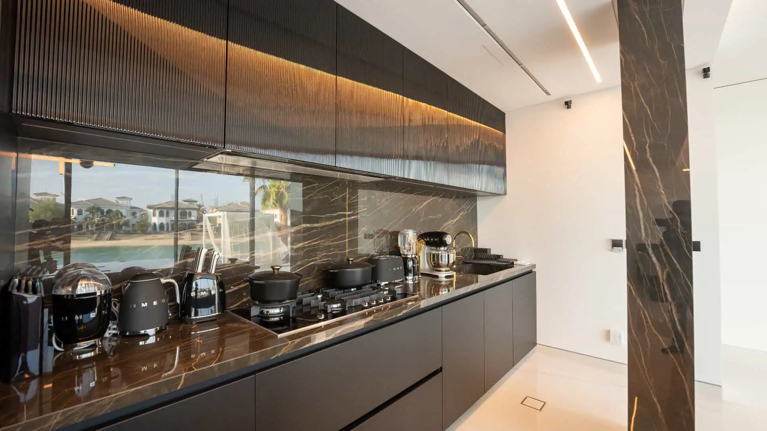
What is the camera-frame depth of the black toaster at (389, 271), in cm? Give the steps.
Edges: (372, 269), (404, 269)
Actual size across the view: about 21.3 cm
Size in pixels = 404 - 372 = 32 px
Focal length: about 320 px
Depth = focal length * actual size / size in pixels = 320 * 21.3 / 32 = 213.0 cm
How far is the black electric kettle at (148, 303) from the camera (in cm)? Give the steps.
Edges: (148, 271), (148, 335)
Actual size across the view: about 23.1 cm
Size in pixels = 335 - 271 = 64 px
Depth = focal length * actual size / size in pixels = 320 * 23.1 / 64 = 115.5 cm
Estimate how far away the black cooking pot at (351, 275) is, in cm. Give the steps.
Edges: (325, 273), (372, 273)
Actual size across the view: about 28.0 cm
Size in pixels = 372 - 325 = 47 px
Depth = focal length * actual size / size in pixels = 320 * 28.0 / 47 = 190.6 cm
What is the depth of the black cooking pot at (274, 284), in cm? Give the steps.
Edges: (248, 281), (300, 281)
Actual size across the view: about 23.6 cm
Size in pixels = 300 - 248 = 52 px
Depth = focal length * actual size / size in pixels = 320 * 23.6 / 52 = 145.2 cm
